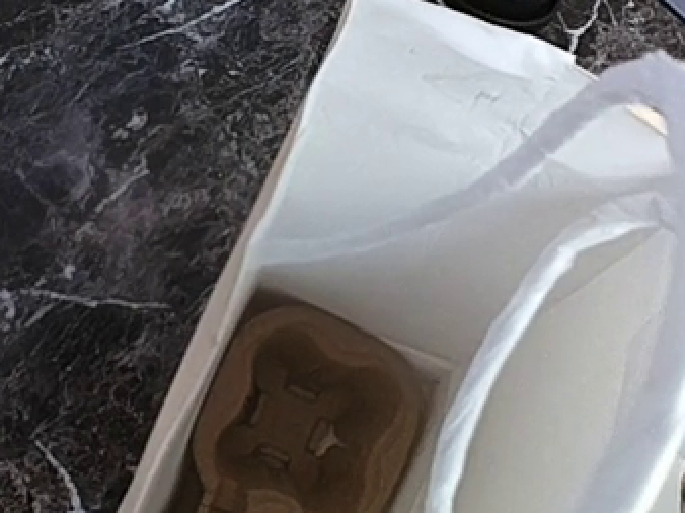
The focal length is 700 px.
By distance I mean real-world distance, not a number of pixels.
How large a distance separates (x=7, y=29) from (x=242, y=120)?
18.4 cm

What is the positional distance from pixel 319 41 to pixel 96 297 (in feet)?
0.775

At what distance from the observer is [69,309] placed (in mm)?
372

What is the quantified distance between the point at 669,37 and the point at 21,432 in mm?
597

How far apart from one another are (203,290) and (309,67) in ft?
0.574

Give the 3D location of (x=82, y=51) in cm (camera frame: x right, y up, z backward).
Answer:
(-17.6, 13.9, -43.5)

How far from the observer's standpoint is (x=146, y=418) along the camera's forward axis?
0.361m

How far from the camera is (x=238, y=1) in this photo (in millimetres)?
476

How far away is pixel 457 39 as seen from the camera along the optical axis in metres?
0.155

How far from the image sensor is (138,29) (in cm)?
45.0

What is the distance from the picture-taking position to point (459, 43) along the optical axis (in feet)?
0.512

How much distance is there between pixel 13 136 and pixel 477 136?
333mm

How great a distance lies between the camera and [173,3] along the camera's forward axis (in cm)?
46.5

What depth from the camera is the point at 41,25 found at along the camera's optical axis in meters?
0.436

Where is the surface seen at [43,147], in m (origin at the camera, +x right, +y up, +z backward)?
(-0.187, 0.068, -0.404)

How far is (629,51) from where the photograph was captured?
54.3 cm

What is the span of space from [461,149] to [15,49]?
1.208 feet

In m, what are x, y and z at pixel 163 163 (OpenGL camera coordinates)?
(-0.111, 0.057, -0.418)
